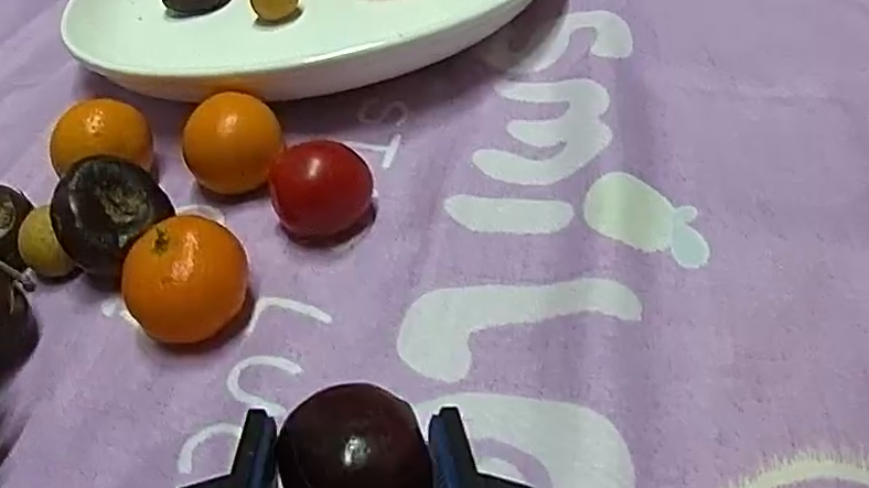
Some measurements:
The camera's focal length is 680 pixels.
Pushing the tangerine seen at column 186, row 272 over toward the dark cherry seen at column 352, row 452: left or right, camera view?
1: left
2: right

2

Is a left pan the correct fix for the tangerine seen at column 186, row 272 being off-centre?
1: no
2: yes

2

With pixel rows counted downward from the top edge, which has the larger row number, the dark cherry seen at column 352, row 452 or the tangerine seen at column 186, row 272?
1: the dark cherry
2: the tangerine

1

